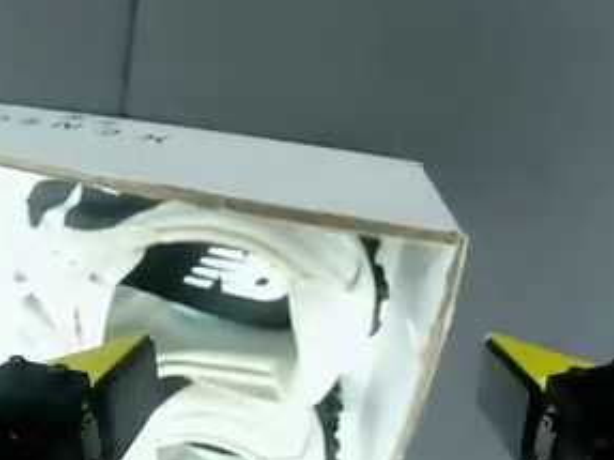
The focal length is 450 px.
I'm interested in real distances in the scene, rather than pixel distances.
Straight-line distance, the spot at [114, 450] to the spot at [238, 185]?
A straight line from the spot at [114, 450] to the spot at [238, 185] would be 11 centimeters long.
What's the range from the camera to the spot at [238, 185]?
The camera is separated from the spot at [238, 185] by 16 centimeters.
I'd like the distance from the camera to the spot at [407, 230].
Looking through the camera, the spot at [407, 230] is about 15 centimeters away.
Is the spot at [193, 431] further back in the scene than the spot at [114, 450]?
yes
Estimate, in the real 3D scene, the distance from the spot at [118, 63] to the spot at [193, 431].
The segment joining the spot at [118, 63] and the spot at [193, 431] has a length of 21 centimeters.
